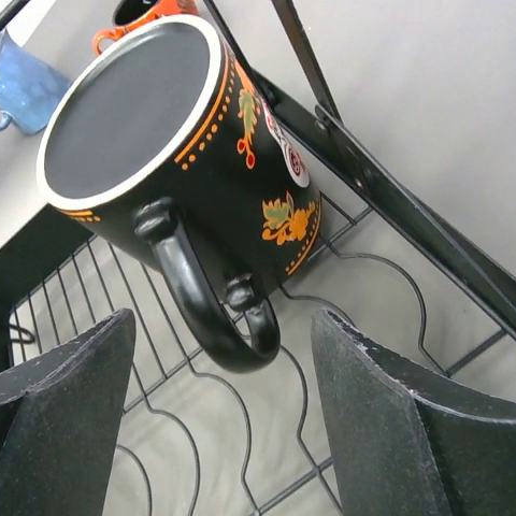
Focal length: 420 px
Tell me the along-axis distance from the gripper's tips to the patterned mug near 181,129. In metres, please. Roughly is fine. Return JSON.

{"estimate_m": 0.06}

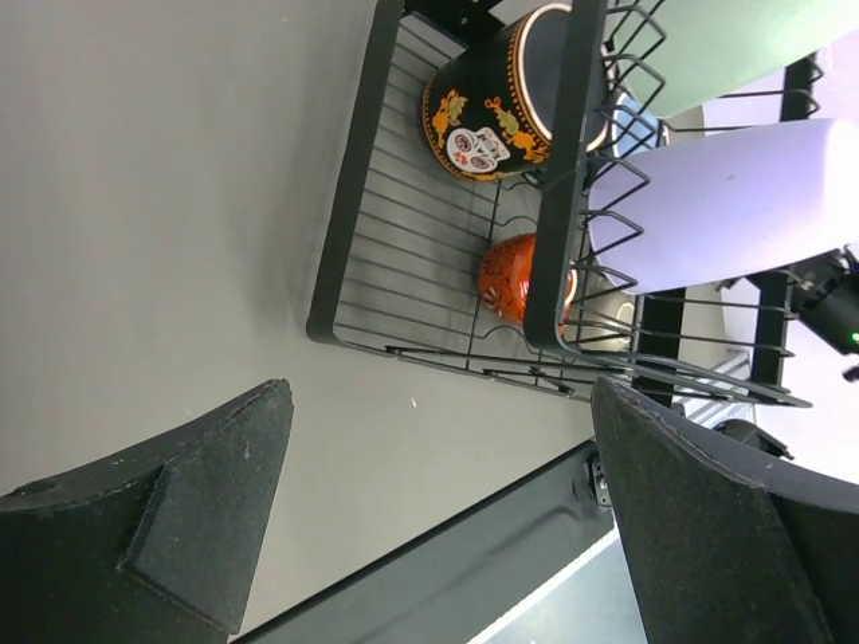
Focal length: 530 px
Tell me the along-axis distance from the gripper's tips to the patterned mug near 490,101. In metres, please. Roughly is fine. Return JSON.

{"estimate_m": 0.27}

